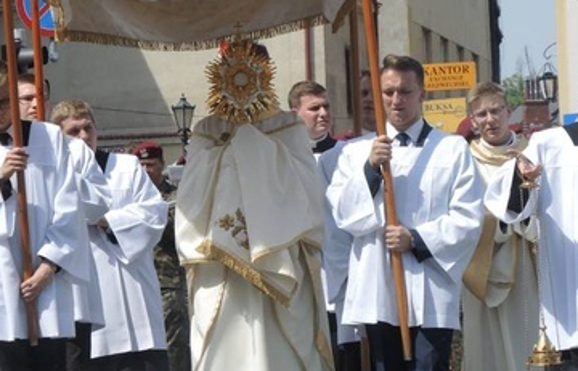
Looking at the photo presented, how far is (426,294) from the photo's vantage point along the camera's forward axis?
1240 cm

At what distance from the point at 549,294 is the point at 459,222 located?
748 millimetres

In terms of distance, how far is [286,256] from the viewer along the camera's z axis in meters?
12.8

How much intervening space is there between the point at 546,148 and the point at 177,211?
211 cm

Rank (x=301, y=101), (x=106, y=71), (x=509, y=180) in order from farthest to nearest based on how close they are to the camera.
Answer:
(x=106, y=71) > (x=301, y=101) > (x=509, y=180)

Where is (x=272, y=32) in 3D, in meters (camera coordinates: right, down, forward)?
(-0.09, -0.84, 13.82)

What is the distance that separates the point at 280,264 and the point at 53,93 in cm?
3968

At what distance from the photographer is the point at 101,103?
5120 centimetres

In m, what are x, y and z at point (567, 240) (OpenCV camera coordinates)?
(1.34, 0.26, 12.03)

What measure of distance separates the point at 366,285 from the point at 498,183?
0.92 metres

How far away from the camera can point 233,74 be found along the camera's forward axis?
1295 cm

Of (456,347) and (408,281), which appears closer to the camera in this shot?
(408,281)

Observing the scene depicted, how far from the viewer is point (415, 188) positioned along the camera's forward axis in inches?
498

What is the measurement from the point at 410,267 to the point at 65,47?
40.0 metres

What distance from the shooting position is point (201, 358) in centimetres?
1286

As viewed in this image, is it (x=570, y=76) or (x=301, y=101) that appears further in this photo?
(x=570, y=76)

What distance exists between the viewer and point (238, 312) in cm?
1288

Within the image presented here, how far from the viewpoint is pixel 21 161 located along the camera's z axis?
12.2 m

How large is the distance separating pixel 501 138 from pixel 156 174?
2.75 metres

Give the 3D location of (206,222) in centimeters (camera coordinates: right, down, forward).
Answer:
(-43, 19, 1297)

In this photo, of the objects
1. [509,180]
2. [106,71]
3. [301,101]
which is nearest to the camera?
[509,180]

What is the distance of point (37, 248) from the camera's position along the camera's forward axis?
1245 cm

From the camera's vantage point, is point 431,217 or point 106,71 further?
point 106,71
